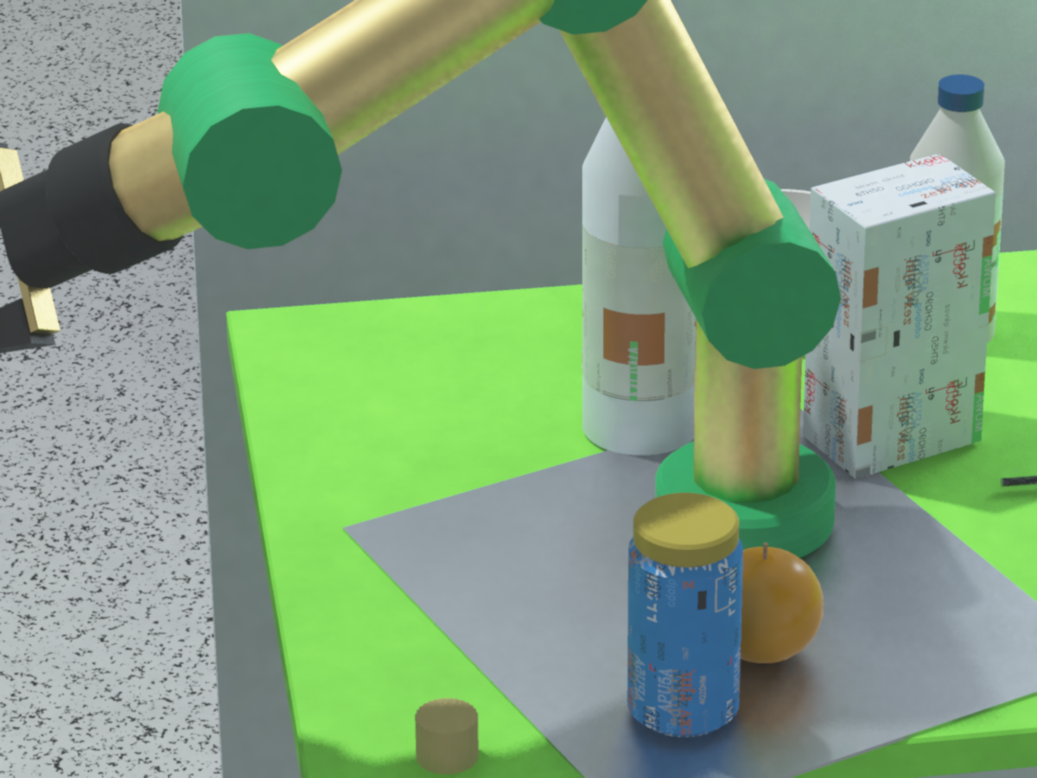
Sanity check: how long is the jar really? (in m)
0.14m end to end.
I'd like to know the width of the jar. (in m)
It measures about 0.06m.
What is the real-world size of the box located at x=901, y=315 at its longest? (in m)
About 0.19m, I think.
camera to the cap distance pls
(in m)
2.25m.
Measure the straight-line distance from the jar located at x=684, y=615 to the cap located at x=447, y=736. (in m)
Best guess: 0.15m.
